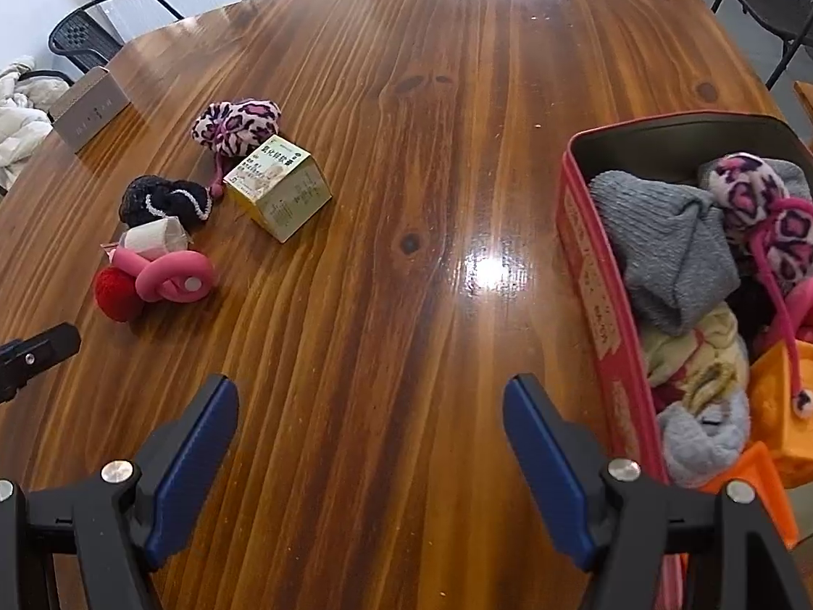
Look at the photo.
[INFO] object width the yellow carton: 5.4 centimeters
